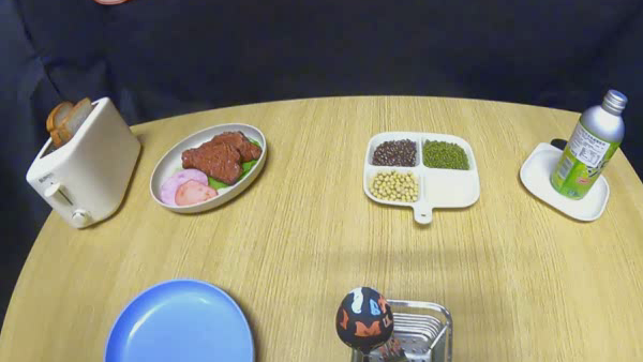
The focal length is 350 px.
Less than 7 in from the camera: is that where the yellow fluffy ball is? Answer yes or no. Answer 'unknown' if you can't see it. unknown
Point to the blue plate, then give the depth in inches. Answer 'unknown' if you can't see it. [178, 357], 13.0 in
